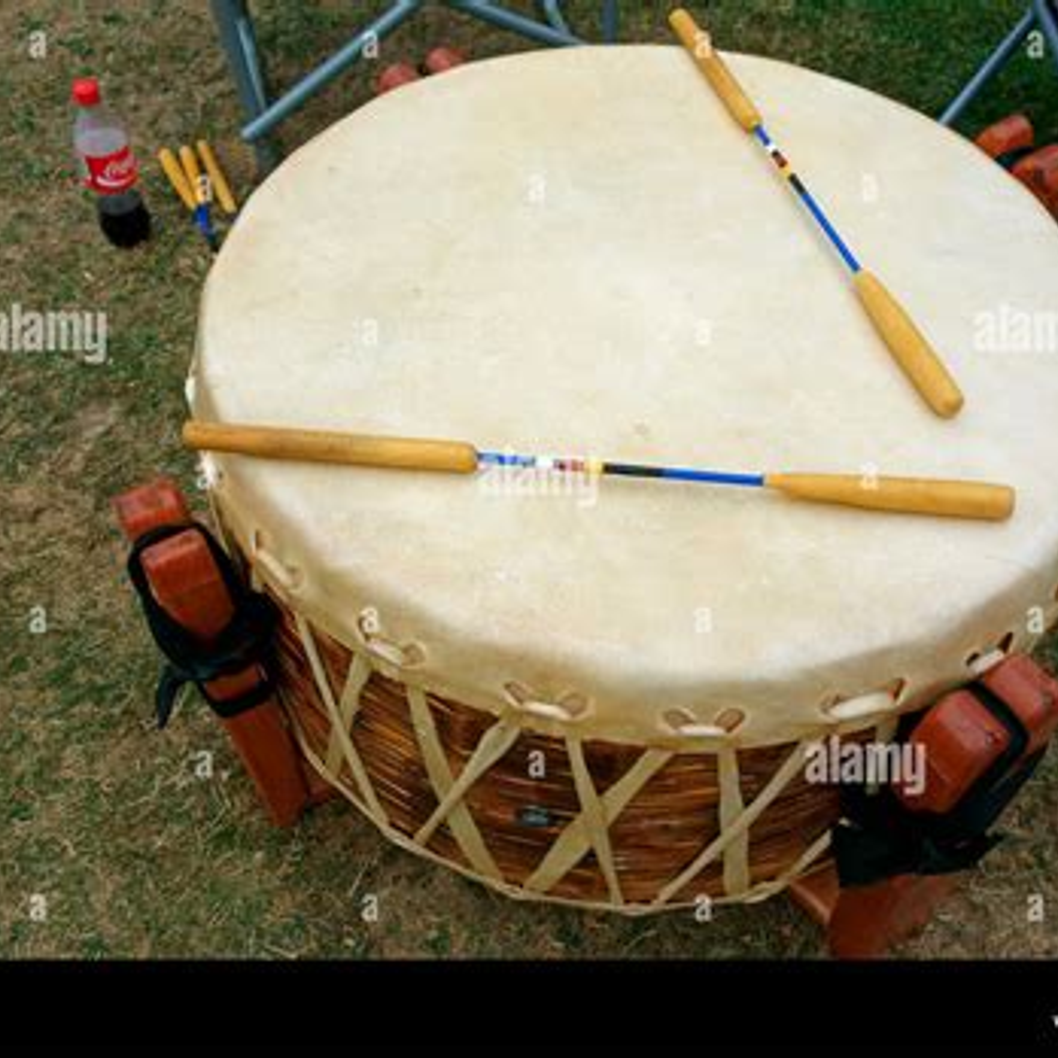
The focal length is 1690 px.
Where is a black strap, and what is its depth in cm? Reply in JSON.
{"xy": [931, 834], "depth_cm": 121.9}
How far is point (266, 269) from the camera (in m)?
1.336
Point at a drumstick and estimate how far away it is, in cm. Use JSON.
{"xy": [475, 457], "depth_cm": 119.8}
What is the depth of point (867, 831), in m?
1.254
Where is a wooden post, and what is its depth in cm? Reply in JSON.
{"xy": [208, 618], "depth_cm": 129.4}
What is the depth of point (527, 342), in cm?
128.3
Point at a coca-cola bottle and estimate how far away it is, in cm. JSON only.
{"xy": [107, 168], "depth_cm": 212.5}
